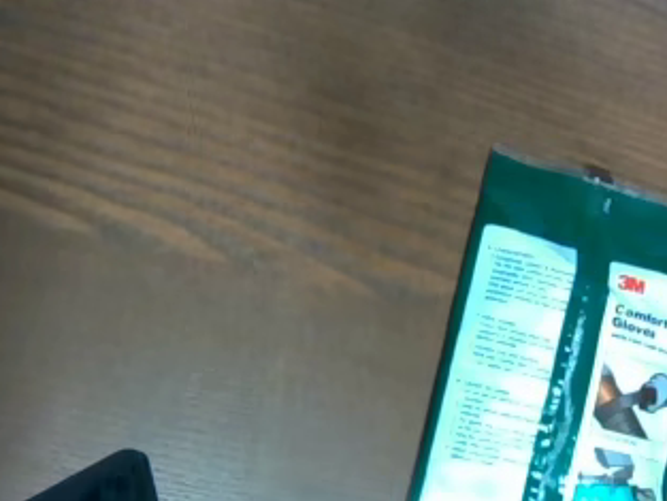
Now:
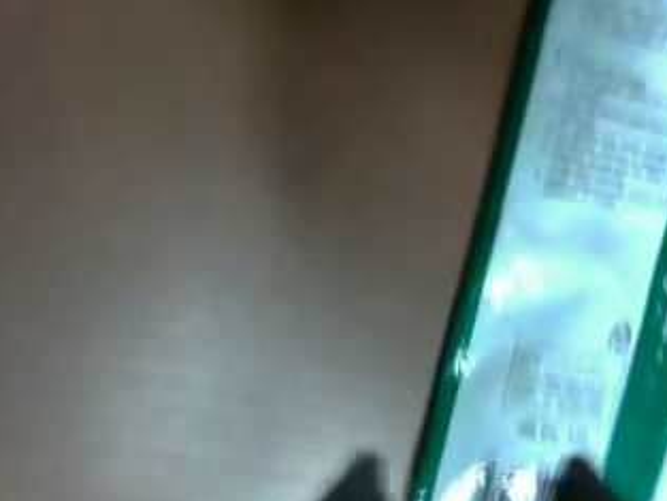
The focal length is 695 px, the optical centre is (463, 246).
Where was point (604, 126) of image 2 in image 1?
[486, 417]
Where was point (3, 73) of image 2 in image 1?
[157, 394]
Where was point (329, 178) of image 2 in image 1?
[328, 450]
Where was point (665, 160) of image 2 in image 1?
[524, 436]
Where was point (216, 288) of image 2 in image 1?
out of view
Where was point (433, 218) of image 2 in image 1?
[388, 473]
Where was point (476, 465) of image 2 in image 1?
out of view
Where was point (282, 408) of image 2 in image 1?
out of view
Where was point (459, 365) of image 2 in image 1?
out of view
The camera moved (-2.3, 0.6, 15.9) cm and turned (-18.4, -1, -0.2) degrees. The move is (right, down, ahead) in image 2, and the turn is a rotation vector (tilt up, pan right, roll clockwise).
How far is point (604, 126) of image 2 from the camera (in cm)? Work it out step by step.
Same point in image 1: (486, 417)
Lens distortion: small
Without the rotation = (486, 417) rotated by (18.4, 1, 0.2) degrees = (497, 190)
Parallax in x = 497 − 604 = -107 px
Pixels from centre = 497 − 463 = 34 px
Depth = (focal length × move right − pixels from centre × move ahead) / parallax = (695 × (-2.3) − 34 × 15.9) / (-107) = (-1598.5 − 540.6) / (-107) = -2139.1 / (-107) = 20.0 cm
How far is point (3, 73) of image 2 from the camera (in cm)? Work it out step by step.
Same point in image 1: (157, 394)
Lens distortion: too large to triangulate
Depth by eye ≈ 17.1 cm
